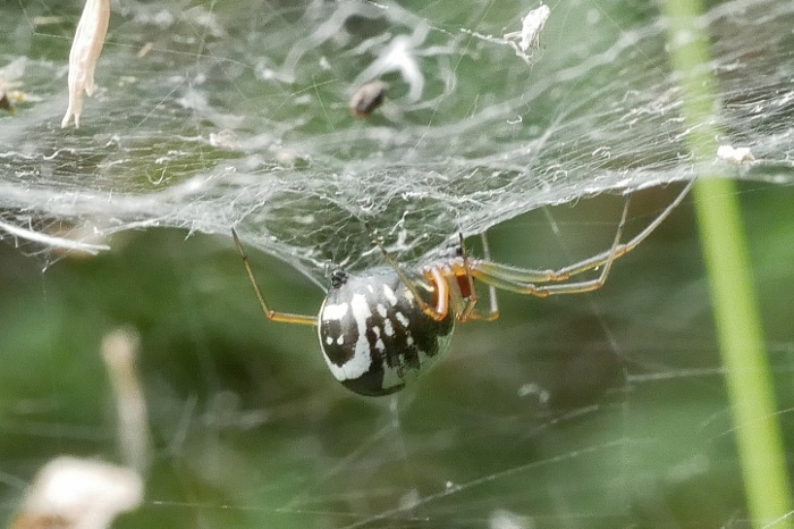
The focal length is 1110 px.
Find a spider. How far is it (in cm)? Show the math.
Position in the image: (425, 305)
Endpoints: (269, 319), (687, 190)
Apparent span = sqrt((687 - 269)**2 + (319 - 190)**2) = 437 px
Actual span ~ 1.6 cm
Depth = focal length * actual span / apparent span = 1110 * 1.6 / 437 = 4.1 cm
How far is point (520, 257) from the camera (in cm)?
5.0
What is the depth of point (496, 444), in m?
0.06
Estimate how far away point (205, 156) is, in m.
0.04
